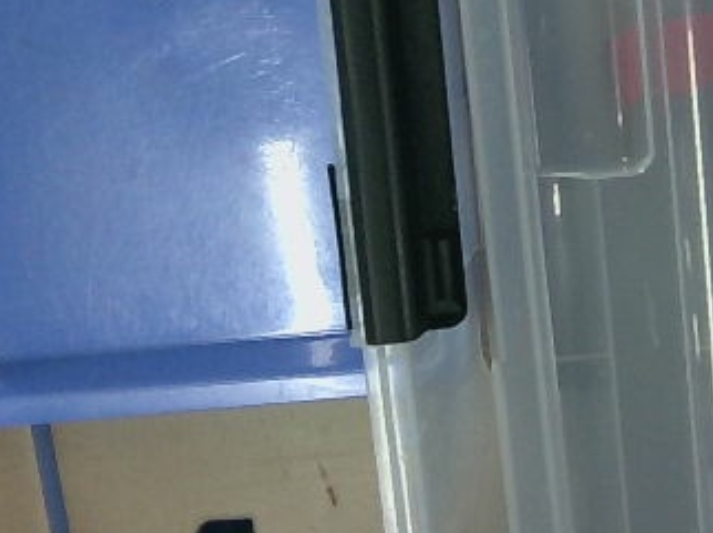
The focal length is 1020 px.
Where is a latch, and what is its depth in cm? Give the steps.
Pixel: (386, 45)
Opposite edges: (330, 45), (440, 34)
Span in the image = √((440 - 330)² + (45 - 34)²) = 111 px
Actual span ≈ 3.3 cm
Distance = focal length × actual span / span in the image = 1020 × 3.3 / 111 = 30.3 cm
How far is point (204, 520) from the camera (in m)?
0.511
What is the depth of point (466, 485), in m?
0.367
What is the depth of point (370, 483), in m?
0.504
